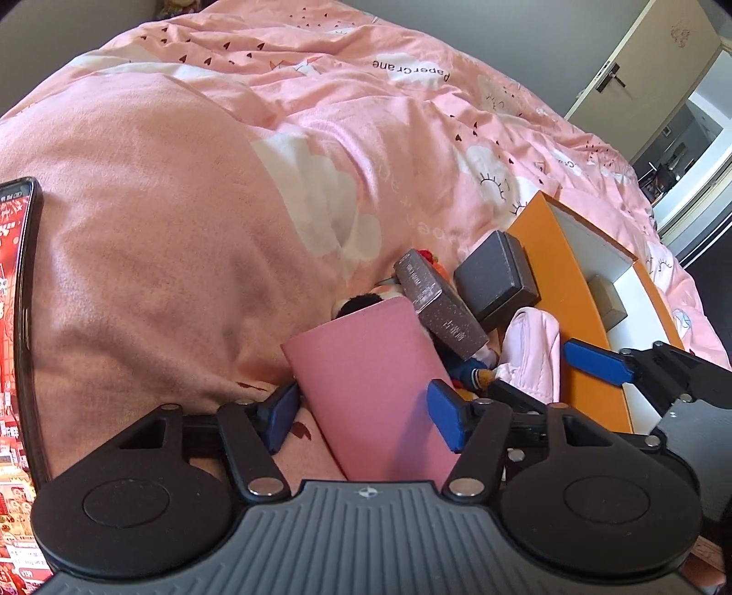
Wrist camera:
Where along the depth axis is the spot at pixel 458,500, counting from the camera?
A. 6 cm B. 22 cm C. 11 cm
A
Tell me the distance between the camera and the spot at pixel 272,294.
A. 33 cm B. 17 cm
B
What is the depth value of the spot at pixel 246,199?
A. 16 cm B. 8 cm C. 33 cm
A
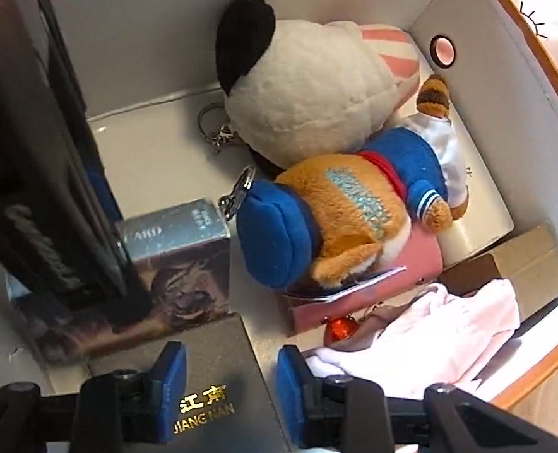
Where along the depth axis is the spot at pixel 227,171, counting from the camera?
A. 44 cm B. 10 cm C. 21 cm D. 92 cm
C
Tell me the distance between the camera and the spot at pixel 143,80.
A. 11 cm B. 36 cm C. 20 cm
C
What is the depth value of the spot at pixel 349,445?
A. 14 cm B. 30 cm C. 7 cm D. 63 cm
C
